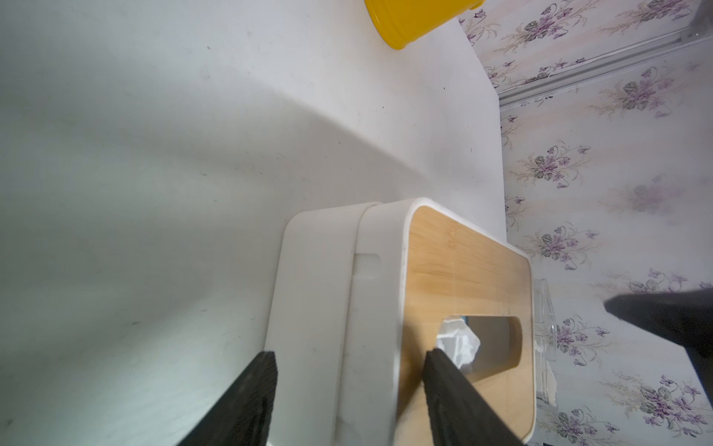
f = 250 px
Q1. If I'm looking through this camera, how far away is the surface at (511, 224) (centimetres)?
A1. 77.4

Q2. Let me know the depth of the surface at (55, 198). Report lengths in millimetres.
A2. 85

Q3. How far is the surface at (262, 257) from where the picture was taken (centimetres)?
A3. 14.1

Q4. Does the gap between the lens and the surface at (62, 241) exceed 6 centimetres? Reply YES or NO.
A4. YES

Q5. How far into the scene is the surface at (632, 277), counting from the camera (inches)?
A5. 24.4

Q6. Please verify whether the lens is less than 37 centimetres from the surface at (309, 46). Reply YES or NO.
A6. YES

